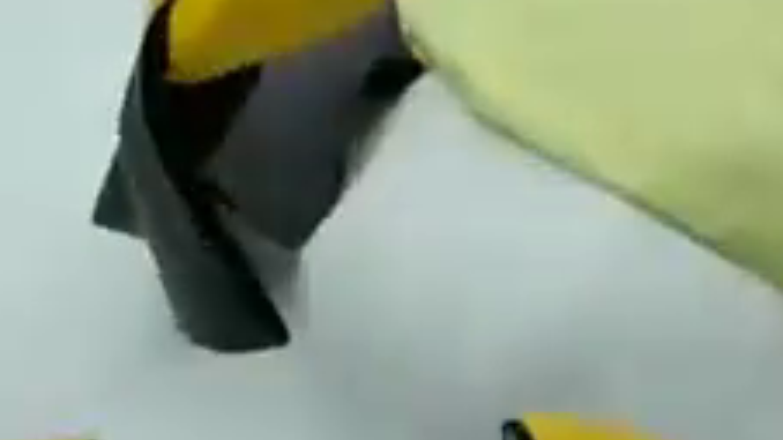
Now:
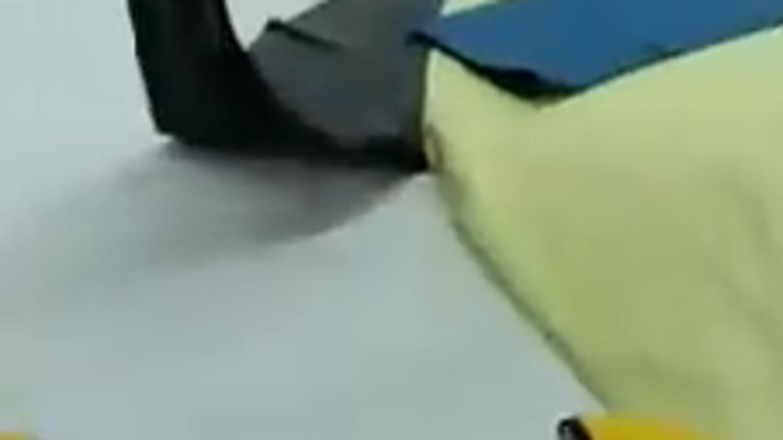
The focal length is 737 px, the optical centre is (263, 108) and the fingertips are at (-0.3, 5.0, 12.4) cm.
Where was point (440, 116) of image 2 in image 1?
[416, 19]
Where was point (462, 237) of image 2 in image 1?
[481, 120]
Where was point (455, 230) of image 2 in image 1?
[473, 116]
